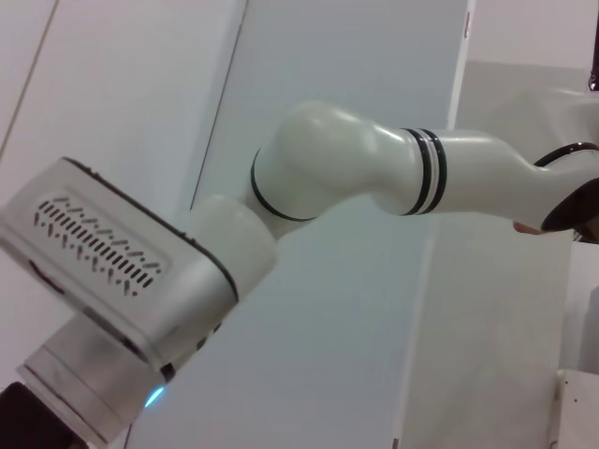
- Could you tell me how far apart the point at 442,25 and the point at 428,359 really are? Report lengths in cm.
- It comes to 99.5 cm.
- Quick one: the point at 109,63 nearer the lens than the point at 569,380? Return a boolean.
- true
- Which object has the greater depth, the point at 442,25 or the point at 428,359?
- That would be the point at 428,359.
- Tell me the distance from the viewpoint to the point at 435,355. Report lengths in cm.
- Around 159.7 cm.
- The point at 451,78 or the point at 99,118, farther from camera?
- The point at 451,78 is the more distant one.
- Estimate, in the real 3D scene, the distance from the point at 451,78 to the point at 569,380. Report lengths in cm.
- About 103.7 cm.
